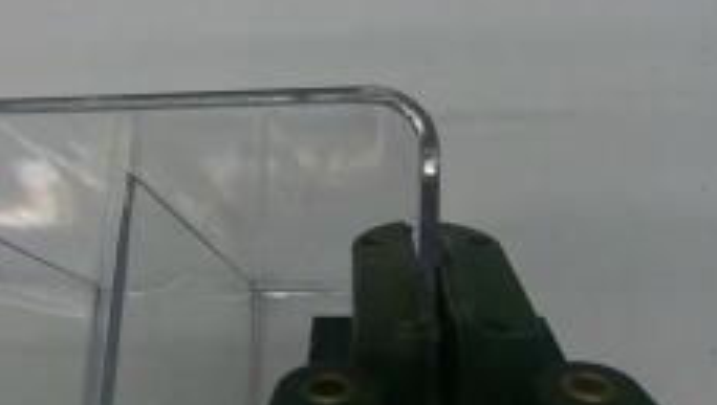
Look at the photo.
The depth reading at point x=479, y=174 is 18.3 centimetres.
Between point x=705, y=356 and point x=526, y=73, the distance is 8.7 centimetres.
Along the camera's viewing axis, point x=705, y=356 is 16.3 centimetres out.
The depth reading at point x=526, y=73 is 19.2 centimetres.
